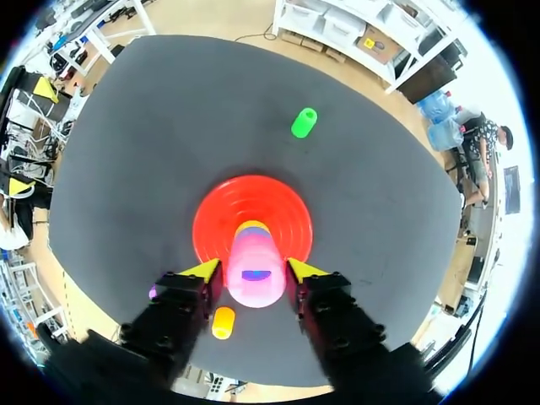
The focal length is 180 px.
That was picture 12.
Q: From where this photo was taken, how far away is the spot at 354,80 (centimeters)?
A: about 100.0 cm
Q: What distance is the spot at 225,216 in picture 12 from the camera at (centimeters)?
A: about 23.1 cm
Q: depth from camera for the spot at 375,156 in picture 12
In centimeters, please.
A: about 27.2 cm
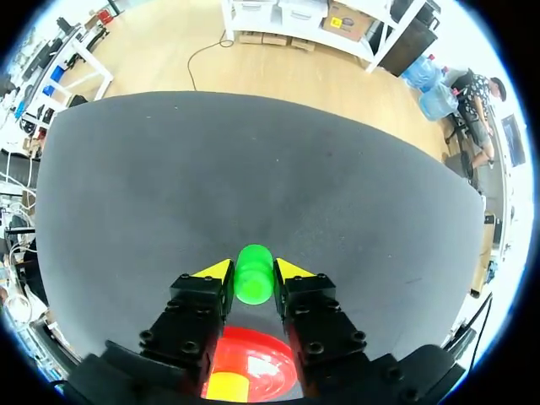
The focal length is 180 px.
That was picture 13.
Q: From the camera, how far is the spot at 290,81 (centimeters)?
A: about 89.8 cm
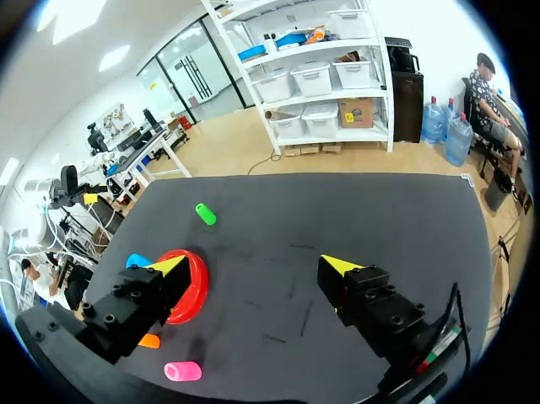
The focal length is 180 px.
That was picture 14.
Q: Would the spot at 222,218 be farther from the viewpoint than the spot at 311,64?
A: no
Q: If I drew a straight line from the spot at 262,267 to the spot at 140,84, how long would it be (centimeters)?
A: about 539.3 cm
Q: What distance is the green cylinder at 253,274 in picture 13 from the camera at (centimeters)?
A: about 10.0 cm
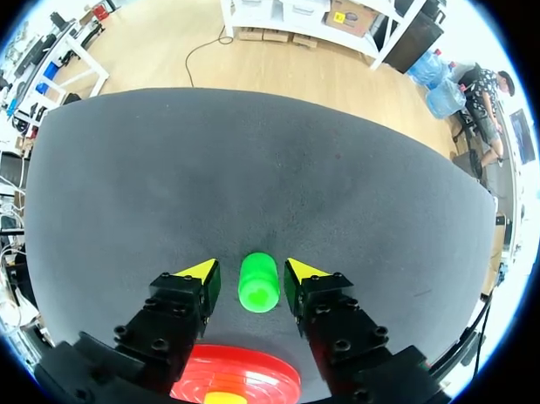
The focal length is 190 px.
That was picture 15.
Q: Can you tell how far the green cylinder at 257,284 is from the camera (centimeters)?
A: about 9.0 cm
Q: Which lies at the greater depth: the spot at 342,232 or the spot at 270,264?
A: the spot at 342,232
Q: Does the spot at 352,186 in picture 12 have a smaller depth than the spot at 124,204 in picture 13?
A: no
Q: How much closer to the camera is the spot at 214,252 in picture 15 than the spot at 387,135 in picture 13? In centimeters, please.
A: 2.5 cm
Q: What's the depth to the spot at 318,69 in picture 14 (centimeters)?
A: about 95.2 cm
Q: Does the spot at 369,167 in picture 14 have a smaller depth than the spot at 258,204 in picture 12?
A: no
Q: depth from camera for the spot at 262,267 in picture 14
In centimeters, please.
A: about 29.3 cm
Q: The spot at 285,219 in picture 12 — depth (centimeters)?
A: about 23.5 cm
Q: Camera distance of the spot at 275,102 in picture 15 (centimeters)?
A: about 14.7 cm
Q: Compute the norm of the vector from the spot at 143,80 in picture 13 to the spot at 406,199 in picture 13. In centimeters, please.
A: about 161.4 cm
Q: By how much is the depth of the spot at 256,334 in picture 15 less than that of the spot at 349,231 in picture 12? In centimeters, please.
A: 12.7 cm
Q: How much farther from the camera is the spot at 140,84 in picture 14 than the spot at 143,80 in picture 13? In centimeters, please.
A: 233.2 cm
